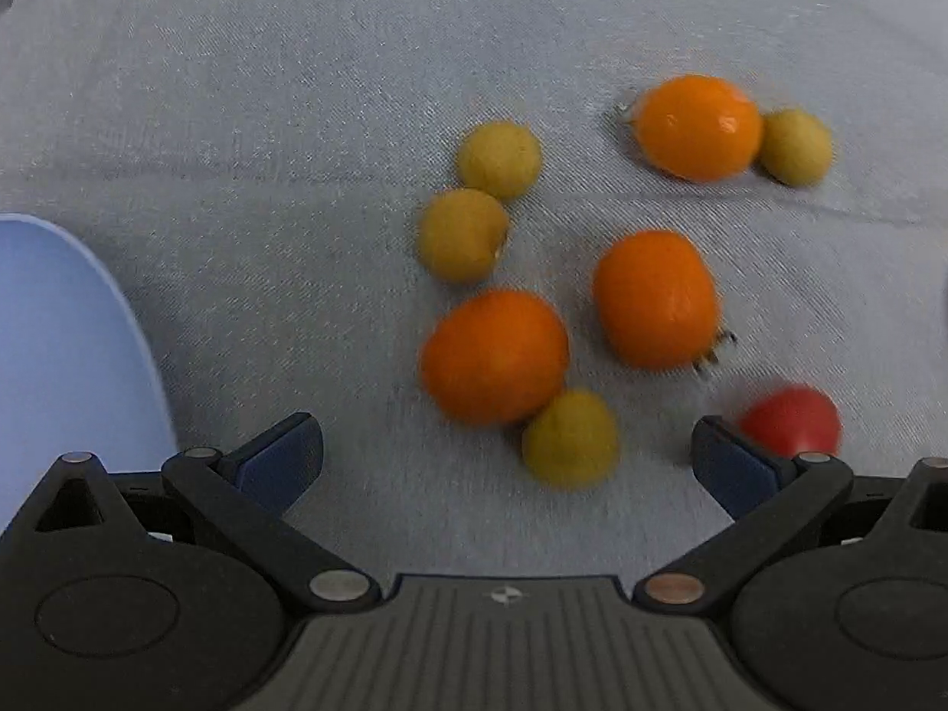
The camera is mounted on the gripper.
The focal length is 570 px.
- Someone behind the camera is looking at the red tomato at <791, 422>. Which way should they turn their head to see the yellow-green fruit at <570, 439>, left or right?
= left
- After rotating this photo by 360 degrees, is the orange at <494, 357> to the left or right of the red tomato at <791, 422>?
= left
